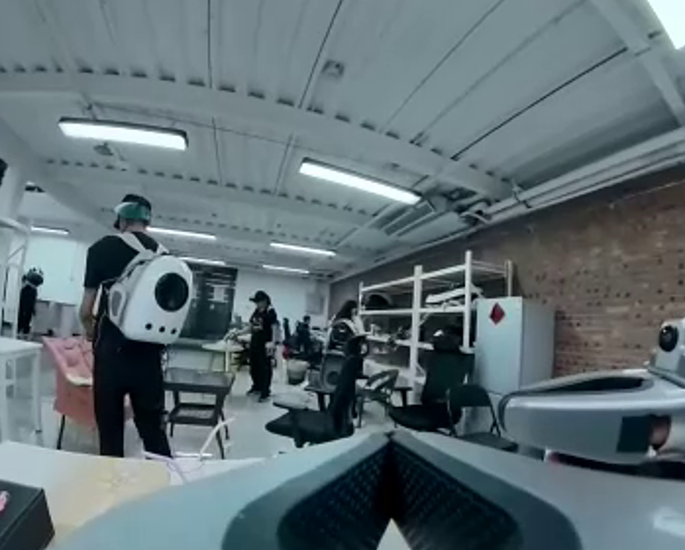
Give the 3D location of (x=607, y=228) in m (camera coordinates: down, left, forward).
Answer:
(-0.441, -2.308, 2.005)

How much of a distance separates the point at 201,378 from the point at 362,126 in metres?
2.601

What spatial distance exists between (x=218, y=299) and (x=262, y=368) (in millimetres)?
2015

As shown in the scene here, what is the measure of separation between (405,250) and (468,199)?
1.783m

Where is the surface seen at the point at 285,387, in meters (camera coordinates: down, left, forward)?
(1.886, 0.980, 4.769)

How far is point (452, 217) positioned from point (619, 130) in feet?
7.125

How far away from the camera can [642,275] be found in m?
1.667

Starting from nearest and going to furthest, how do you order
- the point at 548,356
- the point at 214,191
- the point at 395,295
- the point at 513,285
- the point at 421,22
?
the point at 421,22 < the point at 548,356 < the point at 513,285 < the point at 214,191 < the point at 395,295

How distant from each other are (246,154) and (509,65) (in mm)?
2716

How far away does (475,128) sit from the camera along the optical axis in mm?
2314

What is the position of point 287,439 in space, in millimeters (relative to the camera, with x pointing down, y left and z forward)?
(1637, 580, 2729)

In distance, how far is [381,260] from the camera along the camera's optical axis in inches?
206.88

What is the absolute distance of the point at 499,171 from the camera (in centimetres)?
289.6

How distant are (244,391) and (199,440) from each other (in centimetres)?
183.3

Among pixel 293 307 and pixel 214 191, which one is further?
pixel 293 307

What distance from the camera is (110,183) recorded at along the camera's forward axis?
12.069ft

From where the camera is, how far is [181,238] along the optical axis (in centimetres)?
531.5

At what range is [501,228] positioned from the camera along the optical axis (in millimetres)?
3268

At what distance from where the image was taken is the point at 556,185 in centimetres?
220.9

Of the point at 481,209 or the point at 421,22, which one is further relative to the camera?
the point at 481,209

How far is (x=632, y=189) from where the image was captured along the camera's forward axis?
1784mm

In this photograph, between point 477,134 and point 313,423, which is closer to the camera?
point 313,423

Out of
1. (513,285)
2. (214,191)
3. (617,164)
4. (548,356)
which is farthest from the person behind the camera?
(214,191)
